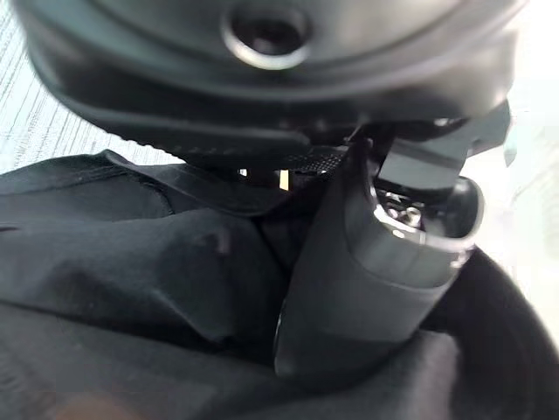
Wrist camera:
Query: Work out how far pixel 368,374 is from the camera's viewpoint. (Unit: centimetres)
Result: 8.0 centimetres
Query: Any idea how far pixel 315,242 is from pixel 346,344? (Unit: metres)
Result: 0.031 metres
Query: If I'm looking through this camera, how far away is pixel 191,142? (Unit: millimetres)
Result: 71 millimetres
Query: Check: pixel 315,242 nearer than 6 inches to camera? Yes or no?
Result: yes
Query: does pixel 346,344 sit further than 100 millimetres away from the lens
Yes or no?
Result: no
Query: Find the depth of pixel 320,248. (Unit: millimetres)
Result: 74 millimetres
